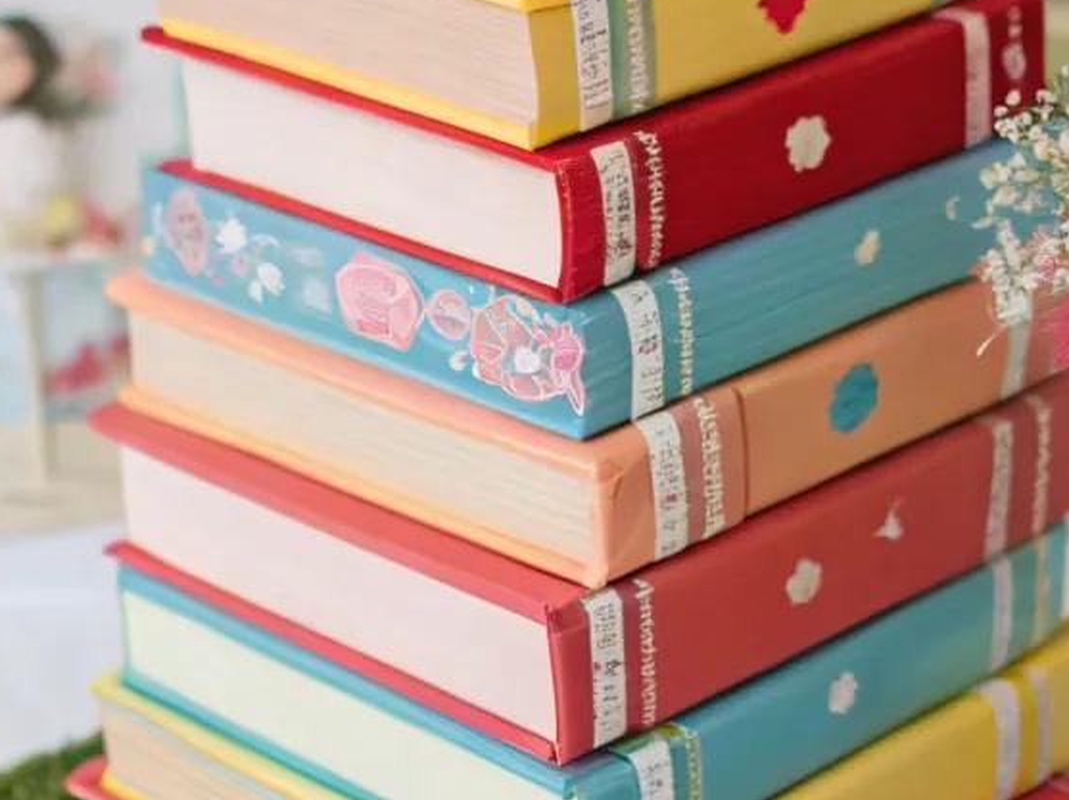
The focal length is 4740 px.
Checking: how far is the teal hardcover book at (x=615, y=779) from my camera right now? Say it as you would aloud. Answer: one hundred twenty-seven centimetres
